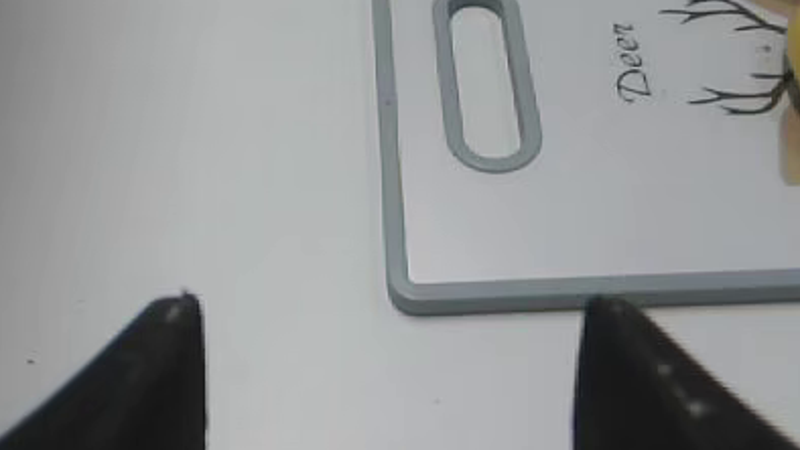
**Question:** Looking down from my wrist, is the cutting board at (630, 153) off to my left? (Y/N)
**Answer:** N

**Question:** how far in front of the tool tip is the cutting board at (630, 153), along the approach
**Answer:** 279 mm

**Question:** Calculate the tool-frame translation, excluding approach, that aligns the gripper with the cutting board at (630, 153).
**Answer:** right: 103 mm, down: 90 mm

